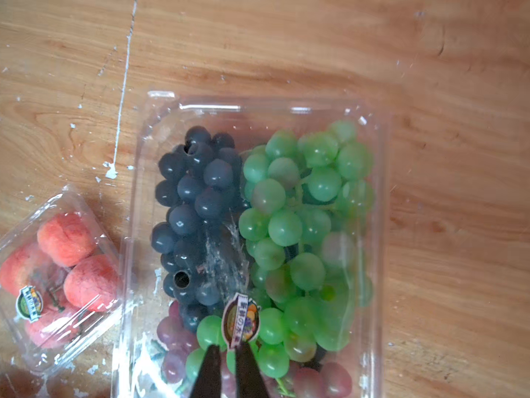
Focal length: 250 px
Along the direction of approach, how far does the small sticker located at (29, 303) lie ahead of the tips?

About 73 mm

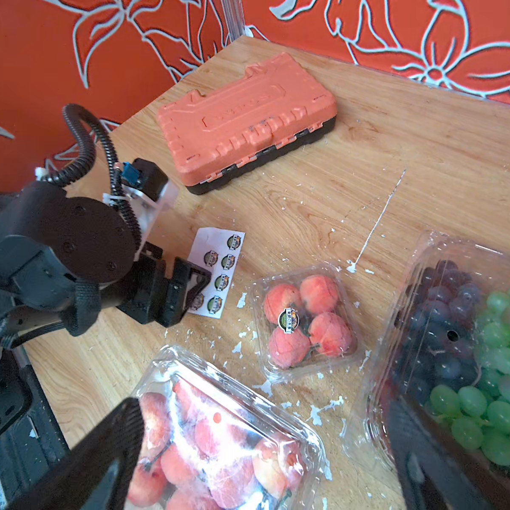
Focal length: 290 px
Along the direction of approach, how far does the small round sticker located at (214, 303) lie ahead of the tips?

About 232 mm

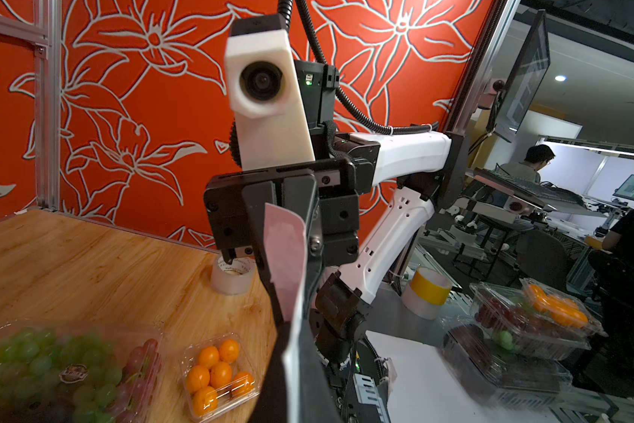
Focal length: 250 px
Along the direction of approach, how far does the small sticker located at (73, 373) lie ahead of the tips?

About 97 mm

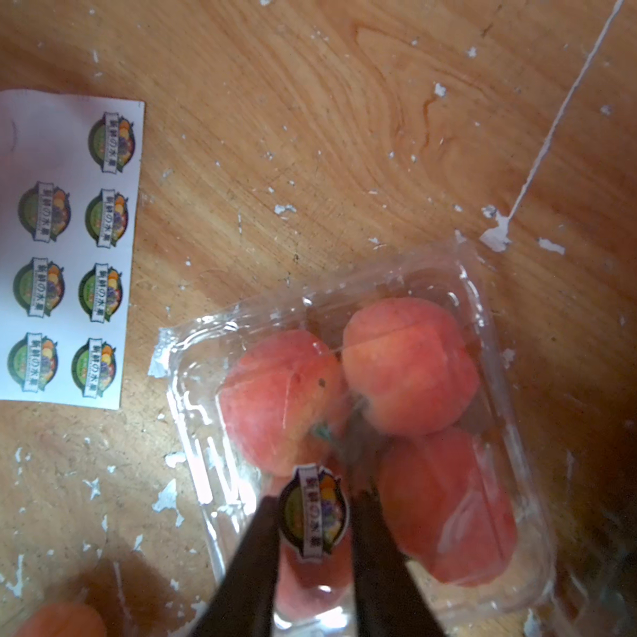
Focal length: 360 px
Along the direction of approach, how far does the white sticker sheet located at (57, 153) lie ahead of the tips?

About 99 mm

